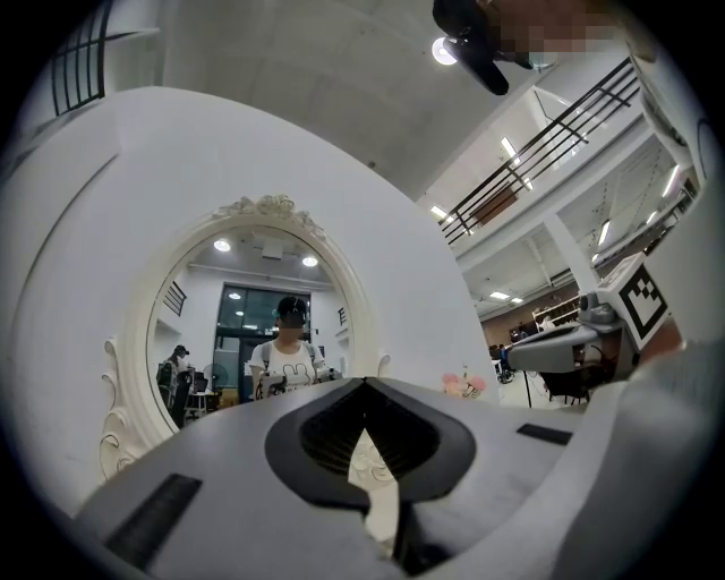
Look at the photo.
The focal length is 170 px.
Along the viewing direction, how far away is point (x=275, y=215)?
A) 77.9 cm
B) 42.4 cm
B)
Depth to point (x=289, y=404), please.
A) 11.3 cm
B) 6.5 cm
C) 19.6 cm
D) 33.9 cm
B)
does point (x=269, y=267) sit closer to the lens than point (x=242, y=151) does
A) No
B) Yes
B)
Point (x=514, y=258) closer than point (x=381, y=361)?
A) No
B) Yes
A)
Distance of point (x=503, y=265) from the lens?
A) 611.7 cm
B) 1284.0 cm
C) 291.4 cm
C)
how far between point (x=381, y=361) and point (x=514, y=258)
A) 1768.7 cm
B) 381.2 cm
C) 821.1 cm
B)
